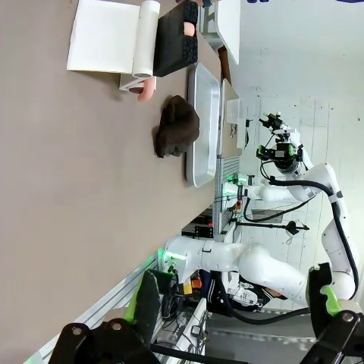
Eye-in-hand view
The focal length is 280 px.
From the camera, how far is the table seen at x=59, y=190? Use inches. 12.0 in
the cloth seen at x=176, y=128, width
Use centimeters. 9.5 cm
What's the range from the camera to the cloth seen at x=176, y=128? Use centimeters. 56.9 cm
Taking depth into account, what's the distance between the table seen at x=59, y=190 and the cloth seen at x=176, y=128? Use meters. 0.316 m
